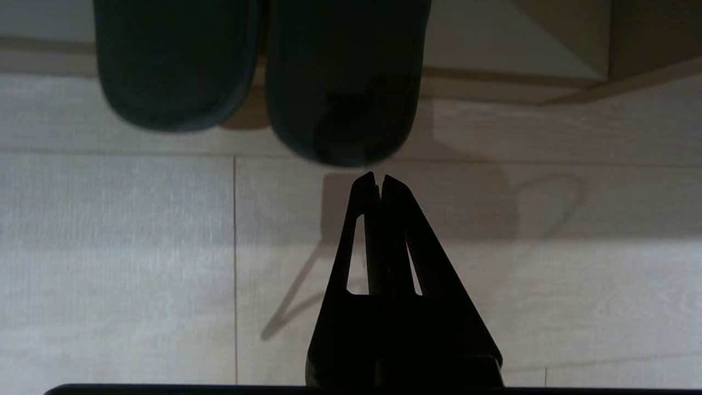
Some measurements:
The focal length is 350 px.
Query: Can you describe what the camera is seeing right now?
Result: The camera looks down at a pale floor with thin seams between its planks or tiles, and the black gripper points up from the bottom of the view. Two dark, rounded objects that look like a pair of slippers sit at the top, beside a light-coloured piece of furniture or shelf. Shadows fall across the floor.
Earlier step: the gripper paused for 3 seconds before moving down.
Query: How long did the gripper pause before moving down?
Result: It paused for 3 seconds.
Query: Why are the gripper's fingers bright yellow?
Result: The gripper's fingers are actually black, not bright yellow.
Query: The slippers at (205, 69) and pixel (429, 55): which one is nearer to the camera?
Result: Of the slippers at (205, 69) and pixel (429, 55), the camera is closer to the slippers at (205, 69).
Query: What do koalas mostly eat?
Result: Koalas mostly eat eucalyptus leaves.
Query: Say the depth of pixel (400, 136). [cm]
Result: The distance from the camera to pixel (400, 136) comes out to 17.5 cm.
